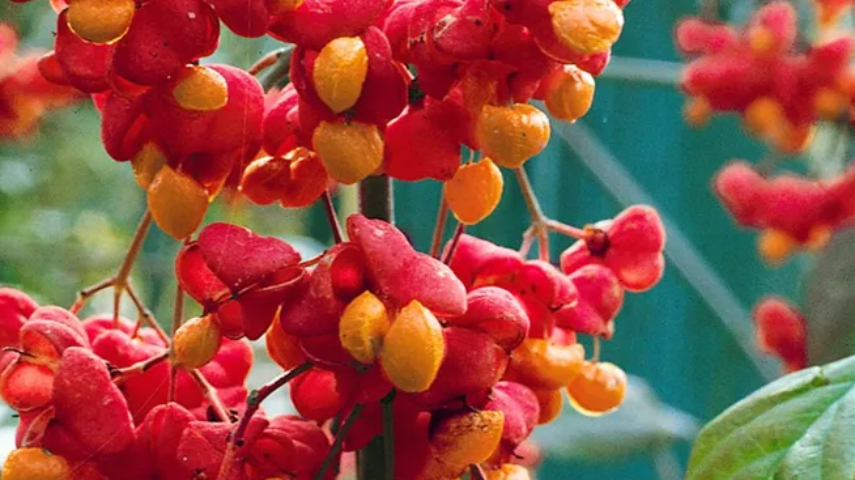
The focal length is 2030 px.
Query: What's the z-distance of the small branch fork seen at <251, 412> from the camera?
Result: 21.7 centimetres
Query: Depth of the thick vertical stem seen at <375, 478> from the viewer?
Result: 23.3 centimetres
